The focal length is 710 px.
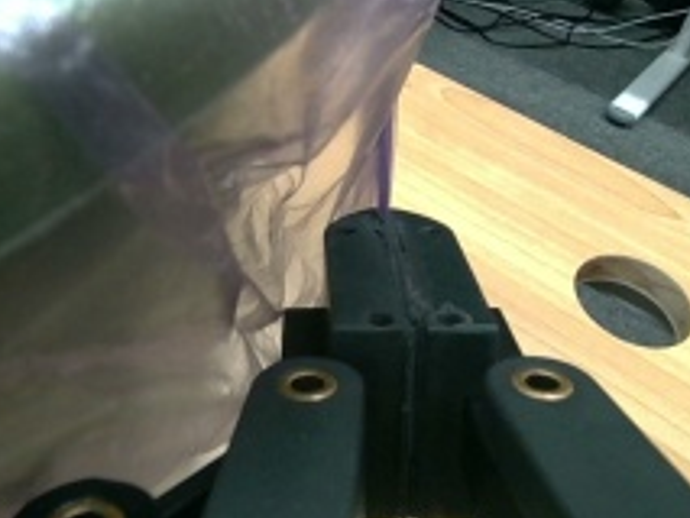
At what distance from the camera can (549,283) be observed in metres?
0.30

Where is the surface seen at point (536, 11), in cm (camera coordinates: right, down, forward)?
(50.5, -65.7, 184.1)

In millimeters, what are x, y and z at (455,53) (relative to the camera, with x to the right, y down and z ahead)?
(264, -496, 1676)

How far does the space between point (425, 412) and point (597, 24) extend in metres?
1.97

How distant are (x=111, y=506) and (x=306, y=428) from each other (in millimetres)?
17

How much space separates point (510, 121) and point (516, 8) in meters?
1.62

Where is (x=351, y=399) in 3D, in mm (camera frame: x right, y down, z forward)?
(1, 13, 68)

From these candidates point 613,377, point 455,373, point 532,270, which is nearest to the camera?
point 455,373

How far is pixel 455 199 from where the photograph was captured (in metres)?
0.33

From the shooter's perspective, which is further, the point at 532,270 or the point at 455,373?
the point at 532,270

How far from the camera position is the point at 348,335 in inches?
3.12

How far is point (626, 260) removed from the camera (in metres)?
0.32

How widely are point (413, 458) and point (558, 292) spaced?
229 mm

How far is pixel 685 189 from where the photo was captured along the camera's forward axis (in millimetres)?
1409

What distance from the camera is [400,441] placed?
0.08 m

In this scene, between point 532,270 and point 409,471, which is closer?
point 409,471

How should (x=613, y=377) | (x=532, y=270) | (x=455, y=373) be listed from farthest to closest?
(x=532, y=270) > (x=613, y=377) > (x=455, y=373)

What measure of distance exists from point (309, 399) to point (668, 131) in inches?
65.47

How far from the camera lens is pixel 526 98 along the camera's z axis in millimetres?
1571

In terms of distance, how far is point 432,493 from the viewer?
83 mm

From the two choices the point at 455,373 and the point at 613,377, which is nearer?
the point at 455,373

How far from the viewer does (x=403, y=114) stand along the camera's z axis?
368 millimetres

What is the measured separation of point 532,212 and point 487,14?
1629 mm
